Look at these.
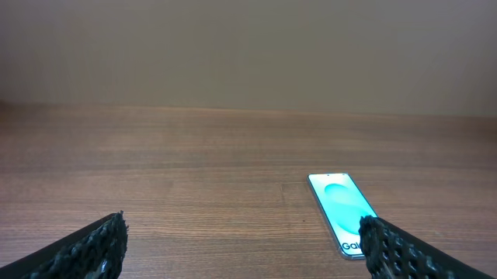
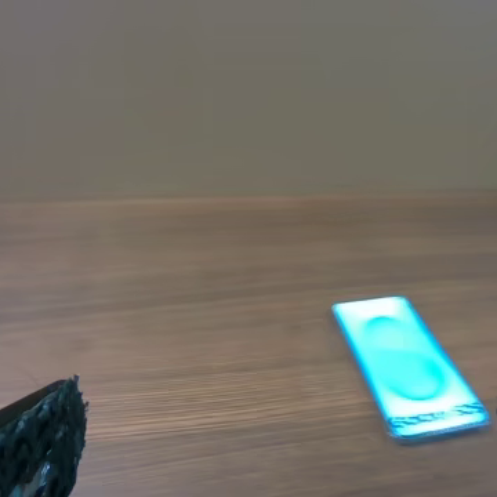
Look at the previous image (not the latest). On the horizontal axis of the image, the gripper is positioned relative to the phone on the left.
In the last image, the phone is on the right.
